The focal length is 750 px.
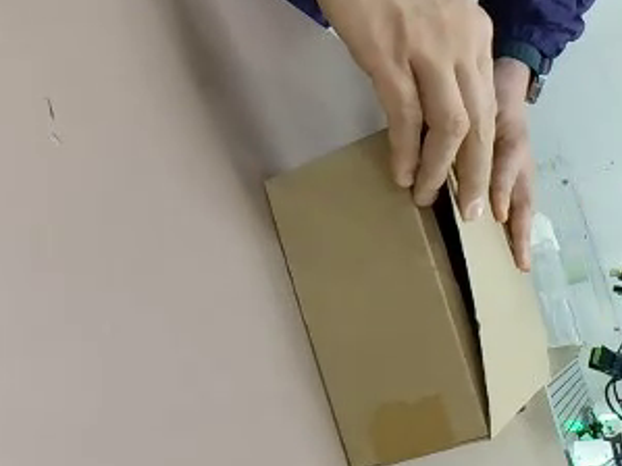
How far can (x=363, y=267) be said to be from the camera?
408mm

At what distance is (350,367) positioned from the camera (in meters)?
0.409

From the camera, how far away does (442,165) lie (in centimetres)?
38.3

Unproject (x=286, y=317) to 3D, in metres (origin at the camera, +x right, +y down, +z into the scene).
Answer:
(-0.014, 0.046, 0.416)

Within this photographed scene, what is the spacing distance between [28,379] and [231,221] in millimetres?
179

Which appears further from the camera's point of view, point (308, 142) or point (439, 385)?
point (308, 142)

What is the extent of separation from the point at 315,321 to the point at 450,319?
79 mm

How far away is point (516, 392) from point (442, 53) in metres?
0.207

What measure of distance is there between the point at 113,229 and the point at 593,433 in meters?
2.050

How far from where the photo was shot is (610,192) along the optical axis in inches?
127.85

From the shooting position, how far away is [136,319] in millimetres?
302

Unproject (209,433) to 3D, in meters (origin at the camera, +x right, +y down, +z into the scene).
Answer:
(-0.045, 0.086, 0.317)

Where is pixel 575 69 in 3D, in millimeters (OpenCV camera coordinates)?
(1209, -789, 3333)

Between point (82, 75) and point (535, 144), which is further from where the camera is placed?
point (535, 144)

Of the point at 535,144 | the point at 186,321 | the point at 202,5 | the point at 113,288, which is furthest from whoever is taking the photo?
the point at 535,144

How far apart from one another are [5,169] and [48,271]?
41 mm

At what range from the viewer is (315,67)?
60.9 cm

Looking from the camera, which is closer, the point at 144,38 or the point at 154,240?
the point at 154,240

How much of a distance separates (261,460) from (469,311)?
0.138 meters

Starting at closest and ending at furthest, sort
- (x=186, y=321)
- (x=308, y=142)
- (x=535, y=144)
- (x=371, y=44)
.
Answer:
(x=186, y=321), (x=371, y=44), (x=308, y=142), (x=535, y=144)

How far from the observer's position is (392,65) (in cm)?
37.6

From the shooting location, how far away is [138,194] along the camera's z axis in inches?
13.19

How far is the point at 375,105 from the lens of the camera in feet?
2.389
